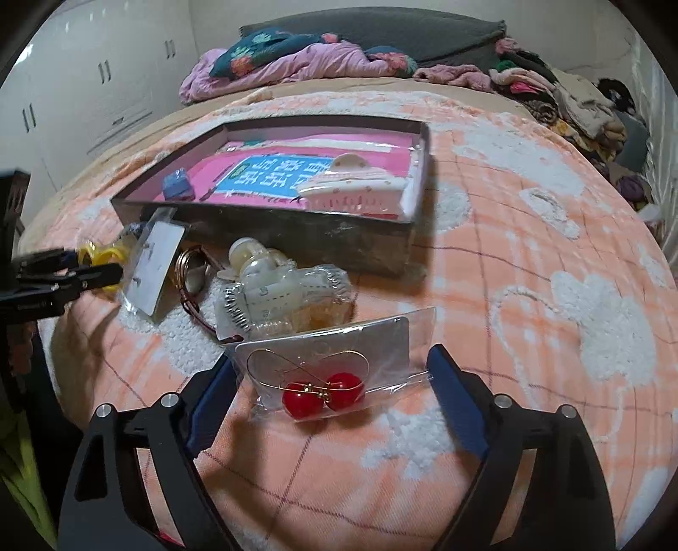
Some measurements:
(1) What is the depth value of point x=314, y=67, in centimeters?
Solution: 109.3
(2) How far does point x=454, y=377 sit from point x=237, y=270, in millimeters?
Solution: 117
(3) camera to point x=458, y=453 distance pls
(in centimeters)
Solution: 8.2
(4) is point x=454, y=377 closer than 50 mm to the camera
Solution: no
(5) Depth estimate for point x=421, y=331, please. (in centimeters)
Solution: 11.8
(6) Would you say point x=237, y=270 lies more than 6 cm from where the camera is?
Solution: yes
